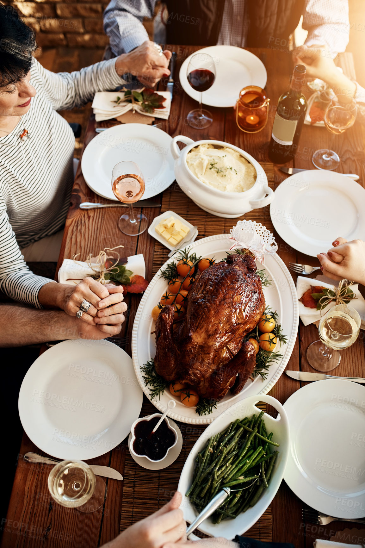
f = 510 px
Prompt: Checking: how far is the empty white plate @ (80, 399) from my camera right now? Use centimeters.
Response: 119.2 cm

Prompt: Checking: how far is the white serving dish @ (275, 478) from my camera right now? Use centimeters.
Response: 103.3 cm

Prompt: Tell me whether the surface at (203, 387) is closer to the camera than the surface at (217, 164). Return a boolean.
Response: true

Prompt: What's the camera depth reading for the green bean dish @ (234, 467)? Use centimeters.
Response: 105.2 cm

Prompt: please estimate depth for the roasted turkey
Use centimeters.
Response: 114.5 cm

Prompt: Work out how far the surface at (118, 124) is from the camera's viewpoint. Use centimeters.
Response: 160.4 cm

Prompt: Tell me the distance from the viewpoint to the surface at (291, 185). Use centimeters.
Response: 144.0 cm

Prompt: how far away is the empty white plate @ (80, 399) from the white serving dish @ (275, 478)
Use centimeters.
Response: 46.8 cm

